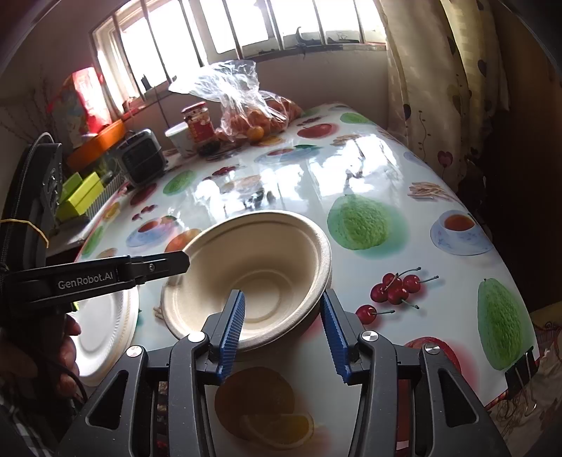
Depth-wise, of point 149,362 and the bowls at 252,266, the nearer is point 149,362.
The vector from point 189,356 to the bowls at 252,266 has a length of 13.0 cm.
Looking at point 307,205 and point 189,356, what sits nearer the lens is point 189,356.
